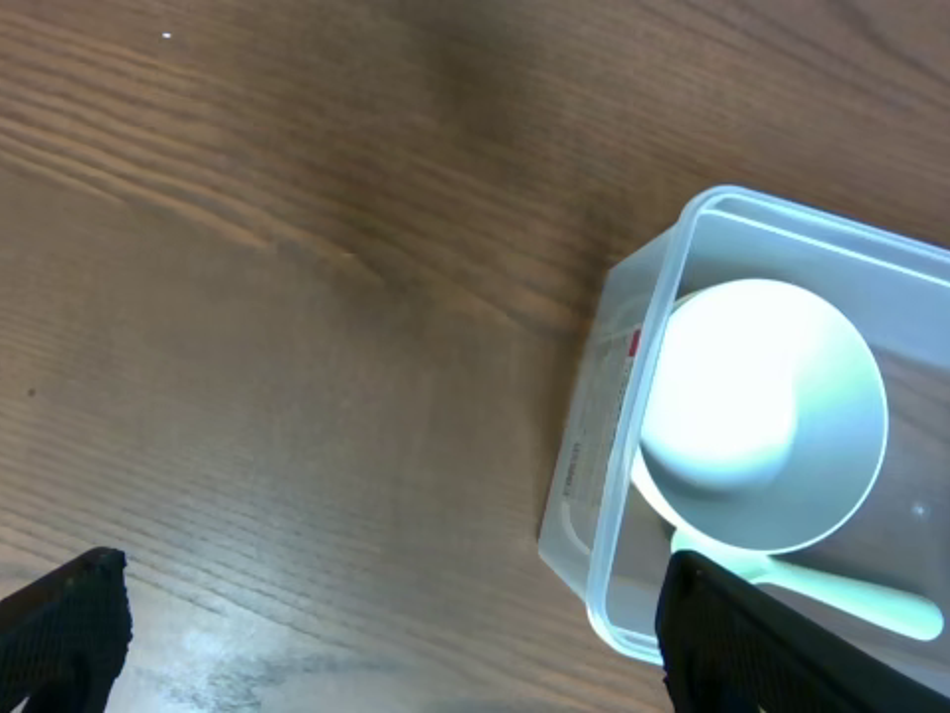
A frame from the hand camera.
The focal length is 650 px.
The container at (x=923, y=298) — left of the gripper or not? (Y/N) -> N
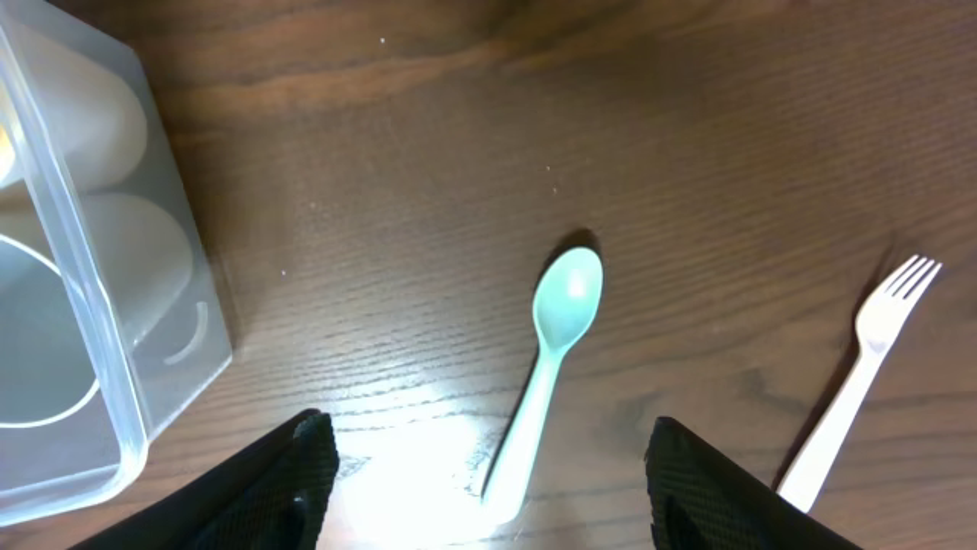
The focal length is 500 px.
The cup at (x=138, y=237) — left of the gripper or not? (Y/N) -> Y
